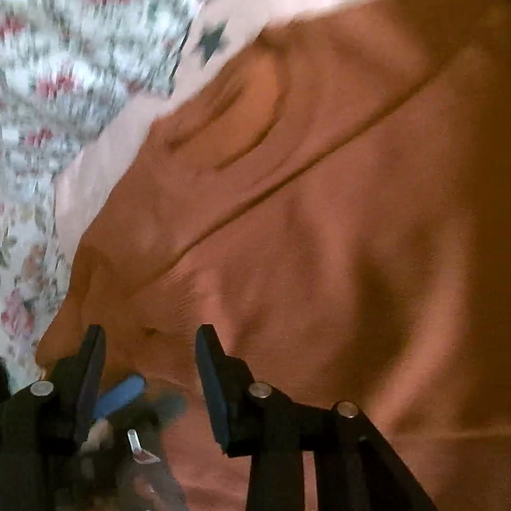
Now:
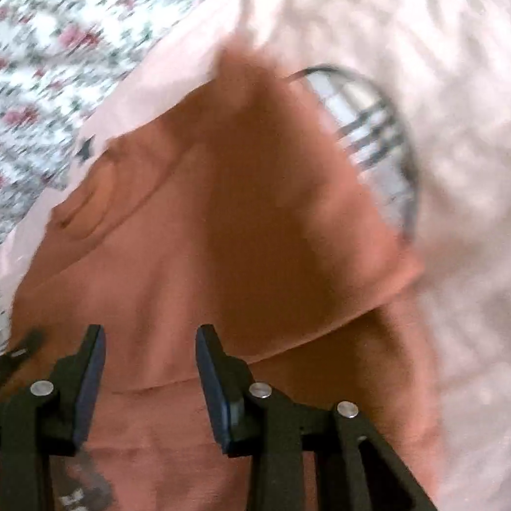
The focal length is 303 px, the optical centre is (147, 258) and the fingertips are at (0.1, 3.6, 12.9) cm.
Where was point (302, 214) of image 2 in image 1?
out of view
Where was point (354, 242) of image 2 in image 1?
out of view
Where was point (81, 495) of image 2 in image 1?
out of view
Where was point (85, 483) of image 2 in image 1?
[160, 510]
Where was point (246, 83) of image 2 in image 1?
out of view
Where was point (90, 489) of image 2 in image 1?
out of view
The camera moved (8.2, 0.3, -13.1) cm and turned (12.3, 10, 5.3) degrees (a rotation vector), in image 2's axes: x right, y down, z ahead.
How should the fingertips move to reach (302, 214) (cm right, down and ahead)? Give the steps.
Same point in image 1: out of view, so can't triangulate
Depth by eye ≈ 16.1 cm
Right of the camera ≈ 9.1 cm
Down from the camera ≈ -2.6 cm
Offset = (right, down, depth) - fingertips = (9.1, -2.6, 16.1) - (0.1, 3.6, 12.9) = (9.0, -6.2, 3.2) cm
Between the fingers? no
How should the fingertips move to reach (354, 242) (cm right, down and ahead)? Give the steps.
Same point in image 1: out of view, so can't triangulate
Depth by eye ≈ 12.9 cm
Right of the camera ≈ 10.6 cm
Down from the camera ≈ -0.8 cm
Offset = (right, down, depth) - fingertips = (10.6, -0.8, 12.9) - (0.1, 3.6, 12.9) = (10.5, -4.4, 0.0) cm
Between the fingers? no
